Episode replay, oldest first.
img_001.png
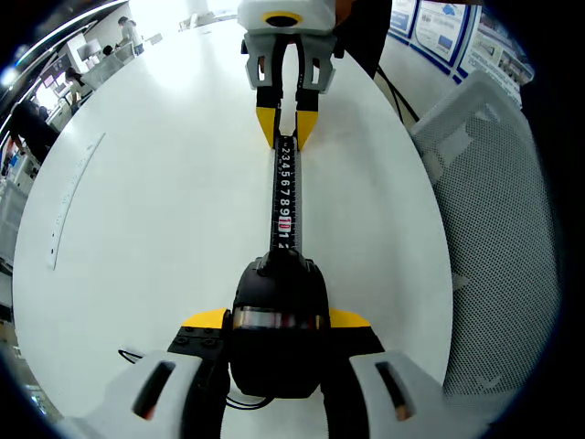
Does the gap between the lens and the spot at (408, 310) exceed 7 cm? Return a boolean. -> True
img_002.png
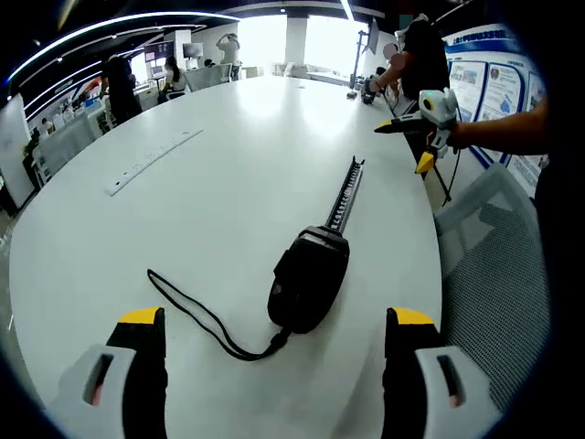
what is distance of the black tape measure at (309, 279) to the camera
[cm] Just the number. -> 12.1
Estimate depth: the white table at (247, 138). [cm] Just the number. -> 41.1
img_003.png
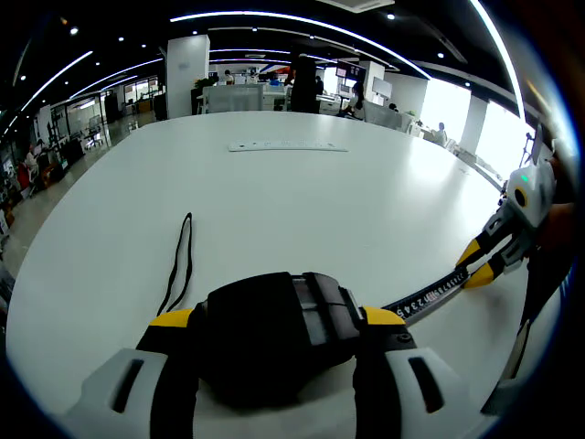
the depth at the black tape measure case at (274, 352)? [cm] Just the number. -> 5.4
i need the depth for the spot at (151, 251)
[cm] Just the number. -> 16.8
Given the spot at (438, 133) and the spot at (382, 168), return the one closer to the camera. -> spot at (382, 168)
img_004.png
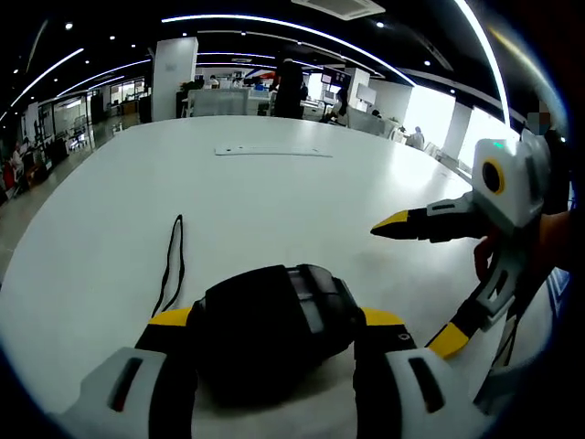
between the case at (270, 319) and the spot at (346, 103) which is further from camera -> spot at (346, 103)
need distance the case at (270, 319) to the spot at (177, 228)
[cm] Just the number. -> 18.3
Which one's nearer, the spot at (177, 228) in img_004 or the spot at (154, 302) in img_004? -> spot at (154, 302) in img_004
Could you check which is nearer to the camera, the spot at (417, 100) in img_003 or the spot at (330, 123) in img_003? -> spot at (330, 123) in img_003
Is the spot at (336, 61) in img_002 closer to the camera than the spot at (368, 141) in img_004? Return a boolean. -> False
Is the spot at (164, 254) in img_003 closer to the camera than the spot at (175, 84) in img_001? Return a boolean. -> True
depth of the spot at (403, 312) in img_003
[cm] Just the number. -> 13.7
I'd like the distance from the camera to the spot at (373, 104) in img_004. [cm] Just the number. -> 347.2
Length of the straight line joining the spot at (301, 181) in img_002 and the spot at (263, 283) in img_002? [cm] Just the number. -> 18.5
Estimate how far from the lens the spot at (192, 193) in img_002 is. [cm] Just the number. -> 27.5
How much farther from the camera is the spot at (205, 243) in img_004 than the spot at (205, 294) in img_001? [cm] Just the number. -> 4.3
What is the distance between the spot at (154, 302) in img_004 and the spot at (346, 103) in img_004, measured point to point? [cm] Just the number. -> 328.1
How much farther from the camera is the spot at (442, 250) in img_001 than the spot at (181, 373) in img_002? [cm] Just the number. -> 4.5
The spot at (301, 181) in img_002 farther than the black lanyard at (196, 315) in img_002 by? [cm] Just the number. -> 15.2
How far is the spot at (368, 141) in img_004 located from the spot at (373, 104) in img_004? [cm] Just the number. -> 382.5
